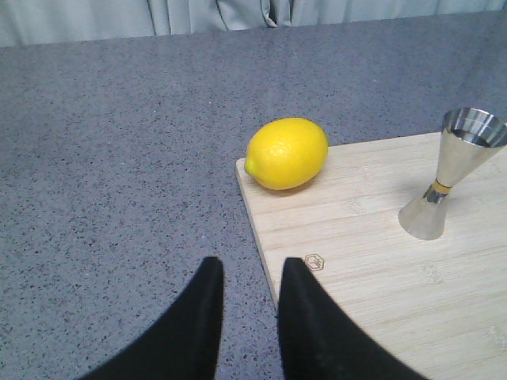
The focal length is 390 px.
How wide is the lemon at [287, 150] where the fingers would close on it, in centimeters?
7.6 cm
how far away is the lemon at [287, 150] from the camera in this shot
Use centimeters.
35.1 cm
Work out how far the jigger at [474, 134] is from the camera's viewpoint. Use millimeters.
303 mm
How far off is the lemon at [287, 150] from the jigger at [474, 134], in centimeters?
14.7 cm
